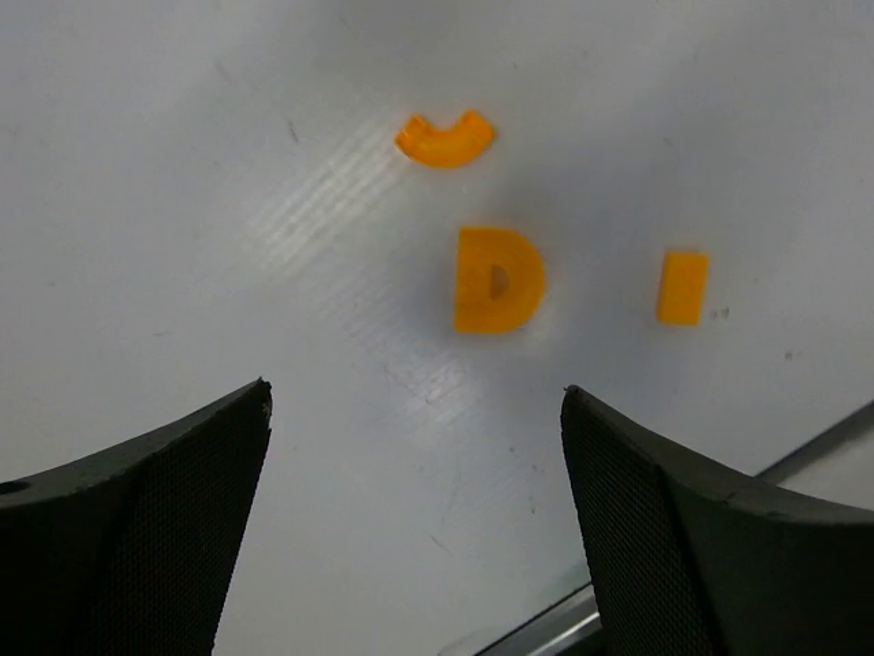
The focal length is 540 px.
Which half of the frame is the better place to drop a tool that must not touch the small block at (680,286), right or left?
Left
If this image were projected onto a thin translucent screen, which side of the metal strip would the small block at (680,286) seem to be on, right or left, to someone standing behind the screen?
Right
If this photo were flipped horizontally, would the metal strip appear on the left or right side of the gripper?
Left
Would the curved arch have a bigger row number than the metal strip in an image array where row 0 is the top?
No
